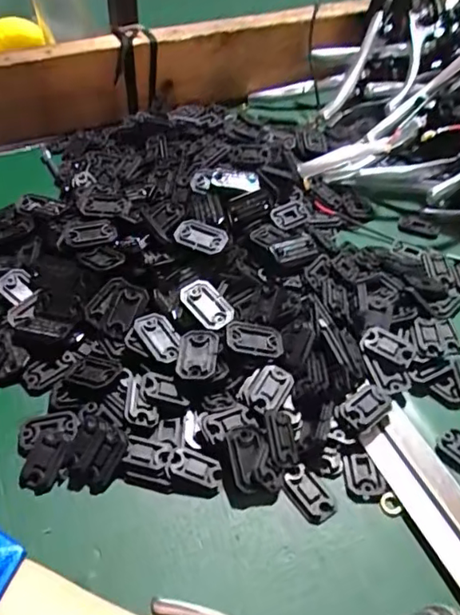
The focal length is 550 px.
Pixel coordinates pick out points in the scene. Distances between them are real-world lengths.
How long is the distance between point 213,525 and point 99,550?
6.8 cm

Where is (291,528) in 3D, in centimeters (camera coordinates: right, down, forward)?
(3.6, 13.2, 32.9)

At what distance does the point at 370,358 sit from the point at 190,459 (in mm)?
148

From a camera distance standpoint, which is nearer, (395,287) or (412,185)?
(395,287)

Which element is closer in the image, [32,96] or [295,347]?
[295,347]

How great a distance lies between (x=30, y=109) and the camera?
1.872ft

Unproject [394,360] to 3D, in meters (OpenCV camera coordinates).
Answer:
(0.117, 0.038, 0.394)

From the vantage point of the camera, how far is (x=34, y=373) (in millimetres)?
387

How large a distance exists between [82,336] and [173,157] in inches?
8.58

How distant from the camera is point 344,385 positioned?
37.1cm

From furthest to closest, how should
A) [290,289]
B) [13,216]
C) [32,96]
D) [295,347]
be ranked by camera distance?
[32,96], [13,216], [290,289], [295,347]

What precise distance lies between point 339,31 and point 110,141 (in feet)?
1.018

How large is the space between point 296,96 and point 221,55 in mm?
112

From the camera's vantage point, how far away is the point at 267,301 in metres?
0.425

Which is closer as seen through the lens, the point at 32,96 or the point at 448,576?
the point at 448,576

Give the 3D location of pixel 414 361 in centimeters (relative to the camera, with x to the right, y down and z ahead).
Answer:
(13.1, 3.9, 39.5)

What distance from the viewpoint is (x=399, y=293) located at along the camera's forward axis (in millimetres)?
429

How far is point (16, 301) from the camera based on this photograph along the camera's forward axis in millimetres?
422

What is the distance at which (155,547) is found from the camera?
0.318 meters

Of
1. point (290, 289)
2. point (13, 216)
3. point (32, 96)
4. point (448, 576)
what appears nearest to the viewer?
point (448, 576)

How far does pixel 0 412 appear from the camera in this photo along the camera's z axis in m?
0.370

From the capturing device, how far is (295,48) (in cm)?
68.6

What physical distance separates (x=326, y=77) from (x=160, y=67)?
0.207 metres
